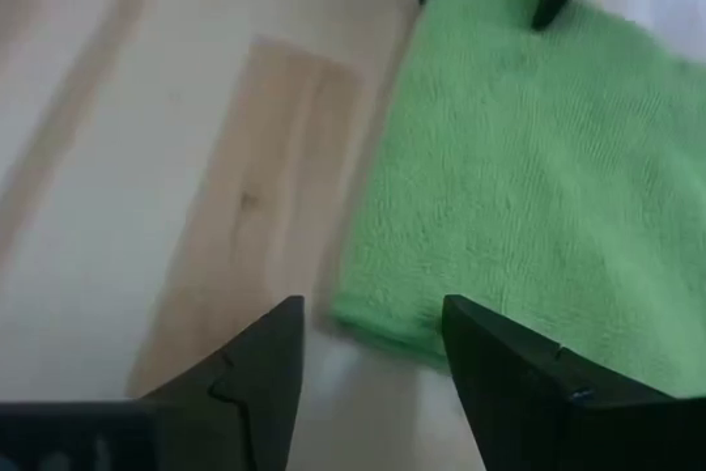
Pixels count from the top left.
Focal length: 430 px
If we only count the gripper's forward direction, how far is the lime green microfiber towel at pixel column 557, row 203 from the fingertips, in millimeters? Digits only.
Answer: 40
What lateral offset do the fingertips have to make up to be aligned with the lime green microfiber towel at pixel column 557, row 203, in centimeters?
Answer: right: 6.4
